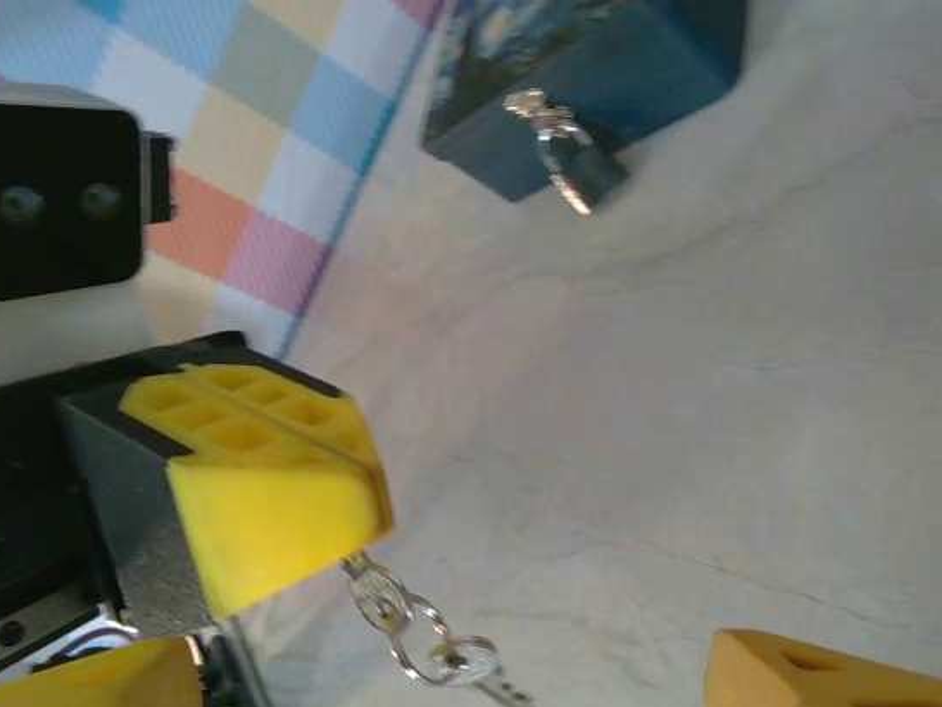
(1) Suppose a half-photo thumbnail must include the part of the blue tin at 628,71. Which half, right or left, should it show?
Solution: right
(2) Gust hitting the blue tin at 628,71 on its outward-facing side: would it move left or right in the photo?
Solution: left
